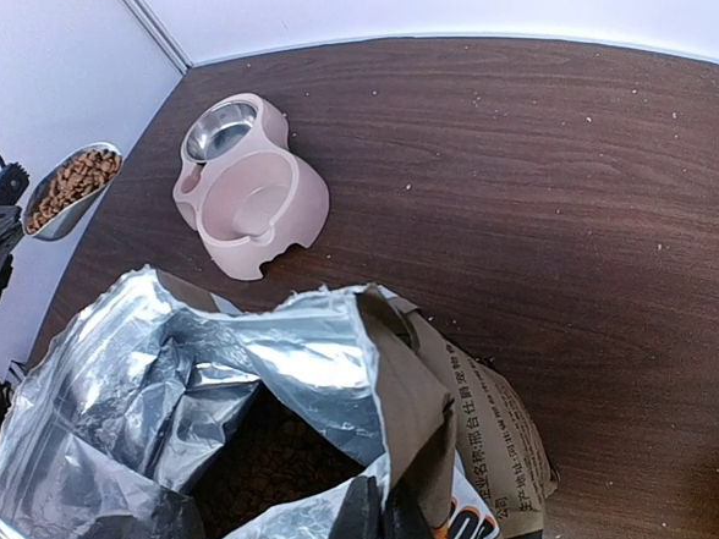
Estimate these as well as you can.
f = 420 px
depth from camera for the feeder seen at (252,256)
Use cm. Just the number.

43

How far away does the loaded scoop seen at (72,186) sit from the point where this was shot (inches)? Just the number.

11

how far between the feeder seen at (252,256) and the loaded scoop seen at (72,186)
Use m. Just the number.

0.20

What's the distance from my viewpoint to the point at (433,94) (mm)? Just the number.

492

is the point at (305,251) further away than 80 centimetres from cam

no

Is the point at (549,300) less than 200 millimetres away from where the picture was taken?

no

